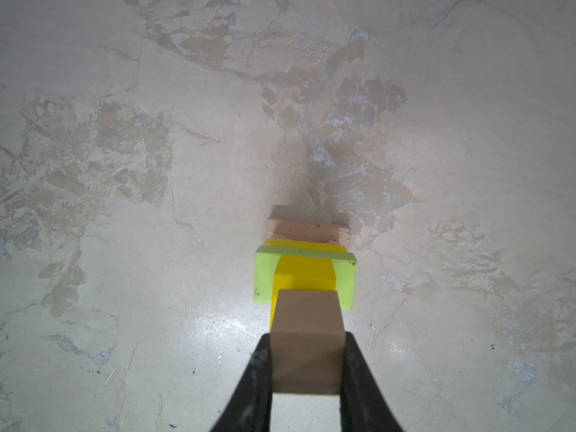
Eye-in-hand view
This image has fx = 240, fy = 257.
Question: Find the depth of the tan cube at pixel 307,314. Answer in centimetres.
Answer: 9.2 cm

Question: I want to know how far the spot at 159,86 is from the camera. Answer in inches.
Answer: 9.0 in

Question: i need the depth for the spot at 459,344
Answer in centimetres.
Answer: 23.3 cm

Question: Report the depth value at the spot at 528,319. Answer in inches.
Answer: 8.8 in

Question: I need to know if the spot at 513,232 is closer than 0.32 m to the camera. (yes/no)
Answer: Yes

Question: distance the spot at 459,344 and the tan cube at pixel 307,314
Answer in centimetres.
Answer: 23.3 cm

